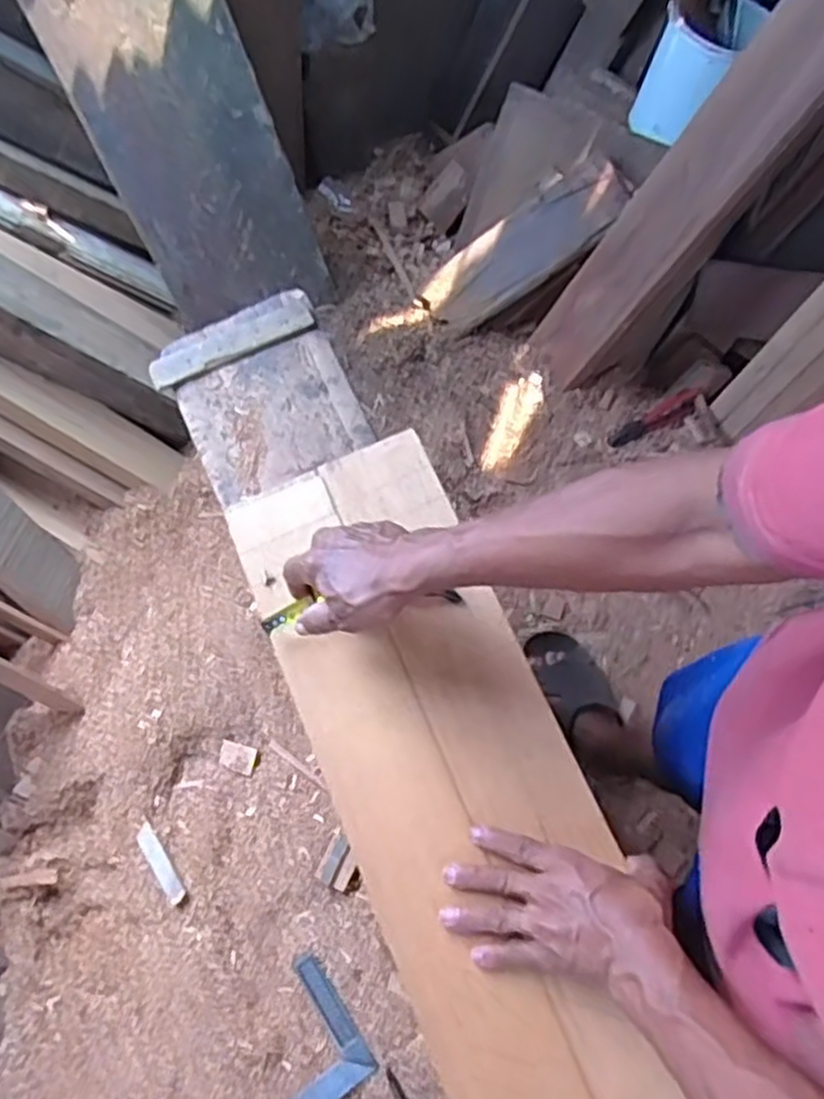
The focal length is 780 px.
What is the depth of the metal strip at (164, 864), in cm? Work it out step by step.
Edge pixels: (140, 827), (182, 904)
Real size across the line of sight: about 10.7 cm
Size in the image = sqrt((182 - 140)^2 + (904 - 827)^2) = 88 px
Distance = focal length * real size / size in the image = 780 * 10.7 / 88 = 94.8 cm
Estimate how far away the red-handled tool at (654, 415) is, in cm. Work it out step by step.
Edge pixels: (608, 442), (700, 391)
Real size across the line of sight: about 19.9 cm
Size in the image = sqrt((700 - 608)^2 + (442 - 391)^2) = 105 px
Distance = focal length * real size / size in the image = 780 * 19.9 / 105 = 147.8 cm
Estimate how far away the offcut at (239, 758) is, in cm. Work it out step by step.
Edge pixels: (219, 751), (257, 764)
Real size across the line of sight: about 5.3 cm
Size in the image = sqrt((257 - 219)^2 + (764 - 751)^2) = 40 px
Distance = focal length * real size / size in the image = 780 * 5.3 / 40 = 103.3 cm
